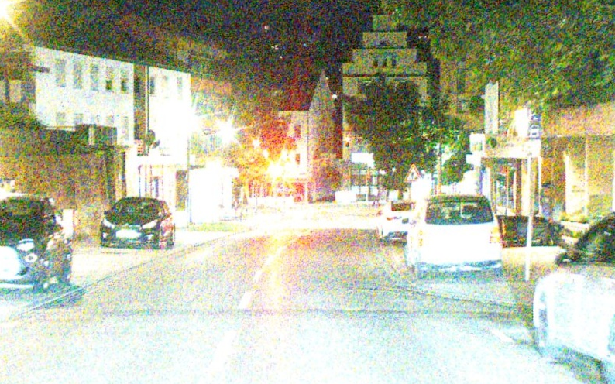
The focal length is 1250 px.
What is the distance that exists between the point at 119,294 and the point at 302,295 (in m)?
3.12

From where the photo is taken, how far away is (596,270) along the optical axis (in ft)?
34.7

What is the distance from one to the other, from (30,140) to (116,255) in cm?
955

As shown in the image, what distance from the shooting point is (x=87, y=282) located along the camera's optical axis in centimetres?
2301

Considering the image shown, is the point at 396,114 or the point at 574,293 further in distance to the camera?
the point at 396,114

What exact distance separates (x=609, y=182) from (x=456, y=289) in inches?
437

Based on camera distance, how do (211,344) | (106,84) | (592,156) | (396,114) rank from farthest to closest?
1. (106,84)
2. (396,114)
3. (592,156)
4. (211,344)

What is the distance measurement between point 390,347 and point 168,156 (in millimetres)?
67986

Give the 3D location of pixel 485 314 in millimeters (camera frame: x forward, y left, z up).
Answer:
(16710, -2386, -1562)

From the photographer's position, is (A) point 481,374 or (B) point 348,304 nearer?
(A) point 481,374

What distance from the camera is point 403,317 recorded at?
52.8 ft

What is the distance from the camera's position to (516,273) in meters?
25.1

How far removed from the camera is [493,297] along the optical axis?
1990 centimetres

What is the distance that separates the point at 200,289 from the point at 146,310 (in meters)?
3.89

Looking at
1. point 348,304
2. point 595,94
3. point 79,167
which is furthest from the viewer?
point 79,167

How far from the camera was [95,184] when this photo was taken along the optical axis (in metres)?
47.5

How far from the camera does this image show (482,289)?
21.3 m

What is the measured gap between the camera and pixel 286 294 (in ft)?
65.2

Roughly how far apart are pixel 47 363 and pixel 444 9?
478 inches

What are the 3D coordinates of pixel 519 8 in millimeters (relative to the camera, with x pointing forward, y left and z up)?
(20999, -3560, 2950)

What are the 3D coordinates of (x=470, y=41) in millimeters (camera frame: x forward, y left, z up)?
(23578, -3077, 2709)

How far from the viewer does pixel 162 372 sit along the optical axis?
11.1 m

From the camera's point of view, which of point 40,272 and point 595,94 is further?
point 595,94
